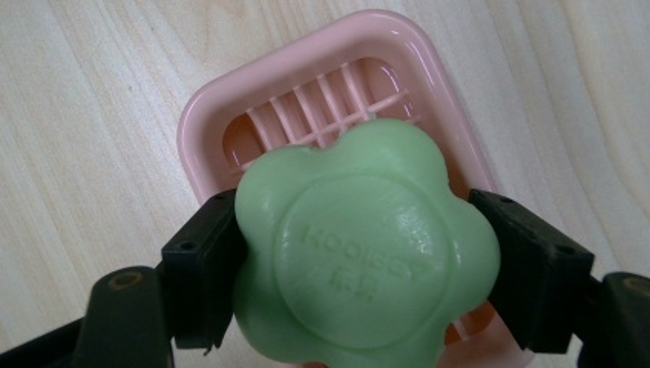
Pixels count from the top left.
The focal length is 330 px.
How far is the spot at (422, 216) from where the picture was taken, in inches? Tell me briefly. That's 2.6 in.
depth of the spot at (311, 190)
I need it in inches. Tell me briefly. It's about 2.7 in away.
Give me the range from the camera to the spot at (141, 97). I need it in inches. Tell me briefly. That's 5.3 in.
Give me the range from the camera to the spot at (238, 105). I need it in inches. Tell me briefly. It's 4.1 in away.
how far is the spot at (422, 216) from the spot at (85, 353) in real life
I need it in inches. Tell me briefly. Best guess: 2.3 in.
